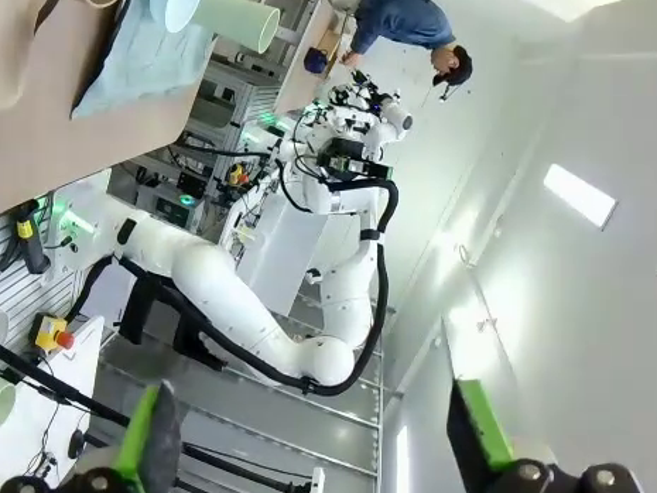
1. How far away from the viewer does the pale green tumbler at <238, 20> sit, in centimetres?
About 81.0 cm.
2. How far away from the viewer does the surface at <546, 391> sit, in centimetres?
About 228.2 cm.
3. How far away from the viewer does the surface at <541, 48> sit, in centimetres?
About 396.2 cm.
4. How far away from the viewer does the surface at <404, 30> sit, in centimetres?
About 224.7 cm.
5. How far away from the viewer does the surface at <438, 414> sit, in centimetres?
About 341.7 cm.
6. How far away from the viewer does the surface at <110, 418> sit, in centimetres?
About 75.2 cm.
